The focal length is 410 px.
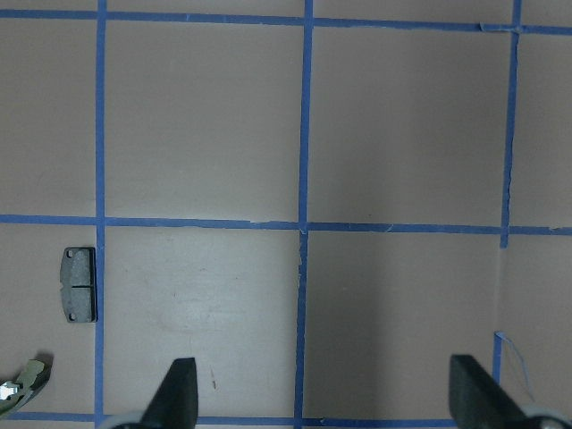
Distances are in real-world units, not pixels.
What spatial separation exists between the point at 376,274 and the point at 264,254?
137mm

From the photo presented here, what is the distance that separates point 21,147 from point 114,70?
14.2 cm

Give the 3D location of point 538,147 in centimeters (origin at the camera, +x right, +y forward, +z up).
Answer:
(29.8, 49.4, 8.0)

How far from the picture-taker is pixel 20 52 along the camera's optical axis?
477mm

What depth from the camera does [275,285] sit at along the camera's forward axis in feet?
1.628

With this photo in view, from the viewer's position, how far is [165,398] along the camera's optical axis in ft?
0.386

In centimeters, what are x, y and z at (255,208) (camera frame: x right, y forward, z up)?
(-4.1, 49.1, 0.6)

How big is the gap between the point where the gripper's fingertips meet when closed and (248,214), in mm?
342

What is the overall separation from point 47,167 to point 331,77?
0.349 meters

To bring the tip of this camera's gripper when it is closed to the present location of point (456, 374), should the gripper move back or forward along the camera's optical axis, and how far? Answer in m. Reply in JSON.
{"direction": "back", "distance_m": 0.022}

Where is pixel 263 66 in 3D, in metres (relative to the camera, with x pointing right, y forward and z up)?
(-0.031, 0.483, 0.172)

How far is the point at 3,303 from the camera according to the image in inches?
19.33

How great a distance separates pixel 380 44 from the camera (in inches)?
19.07

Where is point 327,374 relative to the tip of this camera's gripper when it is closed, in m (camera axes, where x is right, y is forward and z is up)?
(0.034, 0.342, -0.137)

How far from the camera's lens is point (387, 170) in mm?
492

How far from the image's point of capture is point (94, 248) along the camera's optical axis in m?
0.489

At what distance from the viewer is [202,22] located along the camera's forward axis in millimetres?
479

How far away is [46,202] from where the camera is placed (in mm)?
486

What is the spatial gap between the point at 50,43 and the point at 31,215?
0.202m

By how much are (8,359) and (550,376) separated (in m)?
0.661

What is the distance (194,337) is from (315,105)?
1.026 ft

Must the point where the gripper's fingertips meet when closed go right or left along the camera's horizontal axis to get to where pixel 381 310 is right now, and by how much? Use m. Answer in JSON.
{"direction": "right", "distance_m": 0.099}
